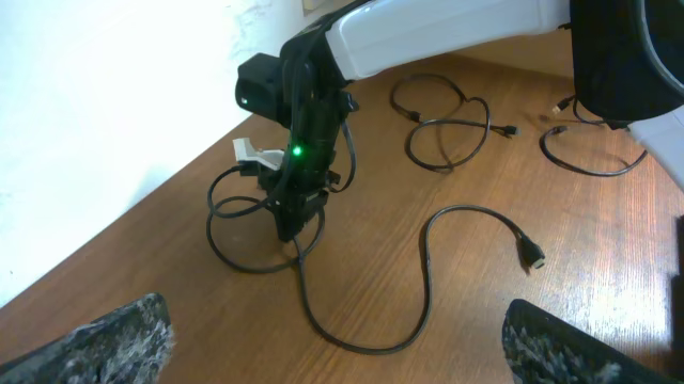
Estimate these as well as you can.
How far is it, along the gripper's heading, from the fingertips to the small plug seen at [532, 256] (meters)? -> Around 0.306 m
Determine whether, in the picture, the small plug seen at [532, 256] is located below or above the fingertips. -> Above
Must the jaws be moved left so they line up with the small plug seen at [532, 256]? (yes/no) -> No
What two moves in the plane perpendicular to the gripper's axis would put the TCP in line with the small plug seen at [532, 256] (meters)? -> 0.254 m to the right, 0.207 m down
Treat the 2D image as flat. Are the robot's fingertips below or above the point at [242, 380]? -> Above
